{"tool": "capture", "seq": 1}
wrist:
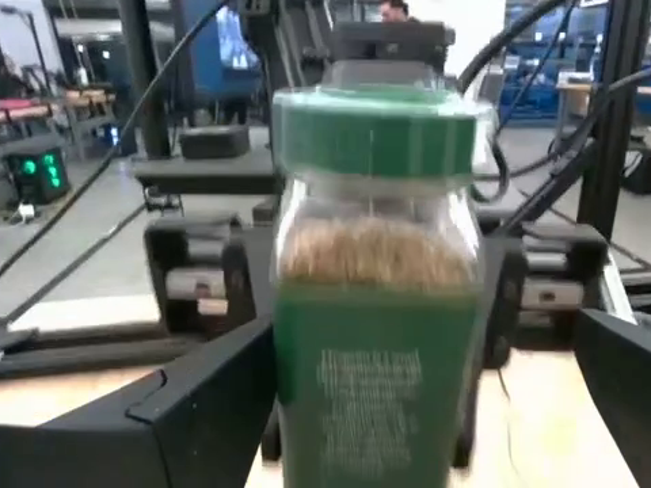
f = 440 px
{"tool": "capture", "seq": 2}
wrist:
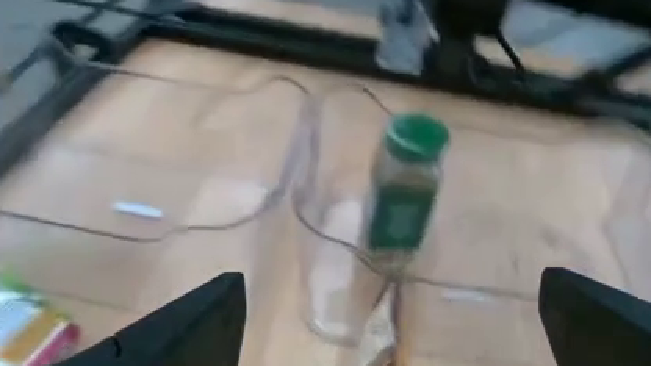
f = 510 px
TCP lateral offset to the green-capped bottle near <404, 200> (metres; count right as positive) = +0.03
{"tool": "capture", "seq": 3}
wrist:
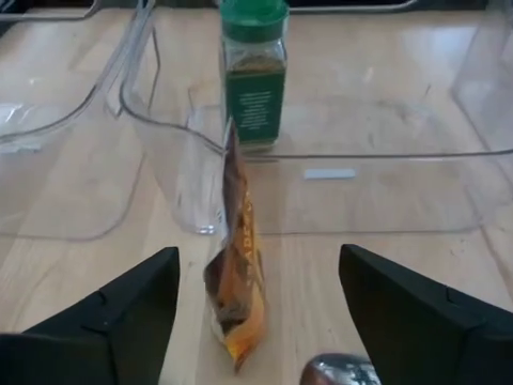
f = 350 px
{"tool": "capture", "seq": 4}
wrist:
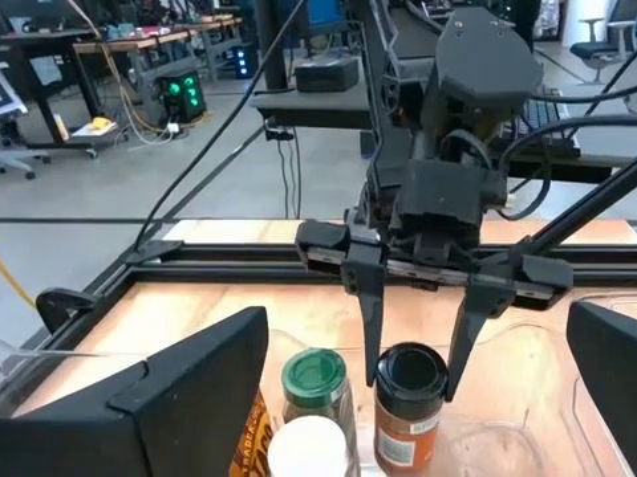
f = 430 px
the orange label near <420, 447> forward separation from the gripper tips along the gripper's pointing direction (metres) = 0.12
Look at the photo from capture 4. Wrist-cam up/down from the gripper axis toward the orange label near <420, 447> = down
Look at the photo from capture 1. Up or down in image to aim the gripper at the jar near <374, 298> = up
